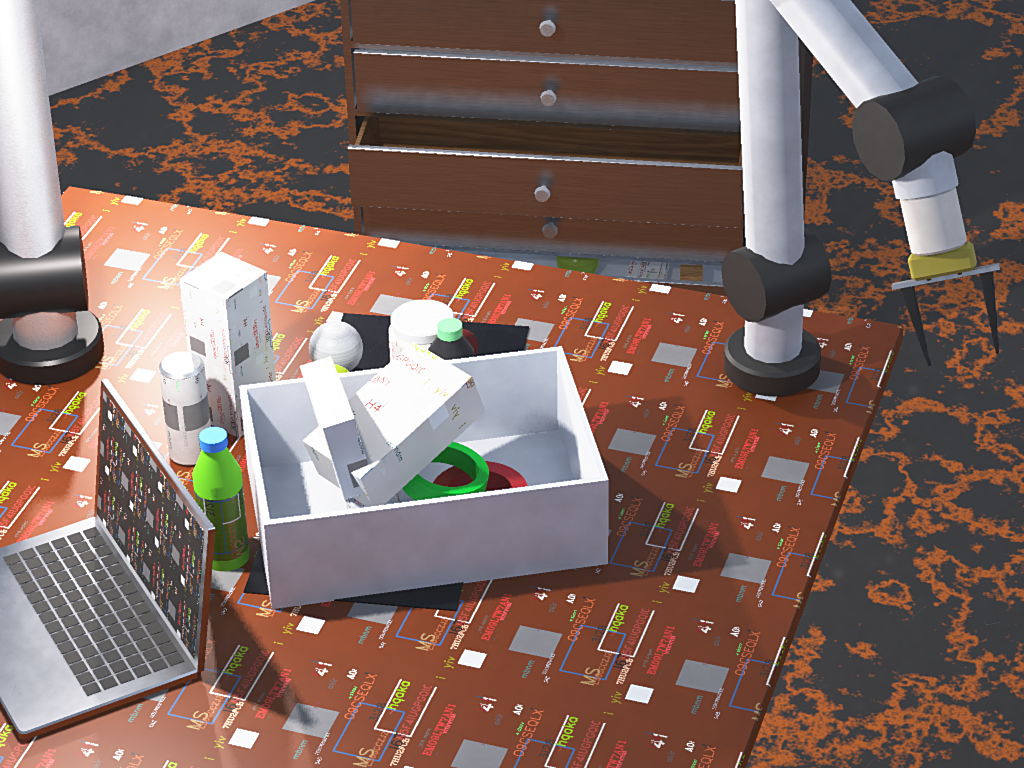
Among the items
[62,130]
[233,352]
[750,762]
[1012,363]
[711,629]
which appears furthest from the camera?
[62,130]

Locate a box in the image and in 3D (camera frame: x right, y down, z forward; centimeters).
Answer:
[403, 422], at (-12.0, 4.3, 295.1)

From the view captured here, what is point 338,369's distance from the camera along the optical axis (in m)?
3.21

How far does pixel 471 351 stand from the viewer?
316.4 centimetres

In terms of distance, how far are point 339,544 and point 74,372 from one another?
21.91 inches

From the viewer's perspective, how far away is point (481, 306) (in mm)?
3411

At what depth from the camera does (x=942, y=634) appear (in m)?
4.23

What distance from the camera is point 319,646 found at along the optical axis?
2887 millimetres

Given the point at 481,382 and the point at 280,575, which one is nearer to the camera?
the point at 280,575

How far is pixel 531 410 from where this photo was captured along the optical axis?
3166 millimetres

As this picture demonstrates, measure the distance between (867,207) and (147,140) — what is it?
1.49m

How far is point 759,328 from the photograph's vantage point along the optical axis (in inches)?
126.61

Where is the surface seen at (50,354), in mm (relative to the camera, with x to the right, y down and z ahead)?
(-569, -36, 3281)

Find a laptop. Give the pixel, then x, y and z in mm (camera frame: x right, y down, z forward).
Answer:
(107, 590), at (-449, 229, 2951)

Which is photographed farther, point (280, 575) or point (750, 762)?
point (750, 762)

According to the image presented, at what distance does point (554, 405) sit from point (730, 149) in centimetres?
178.3

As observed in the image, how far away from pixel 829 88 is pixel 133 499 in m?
3.02

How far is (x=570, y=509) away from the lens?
293.5cm

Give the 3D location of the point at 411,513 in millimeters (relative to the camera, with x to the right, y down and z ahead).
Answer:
(-109, 141, 2897)
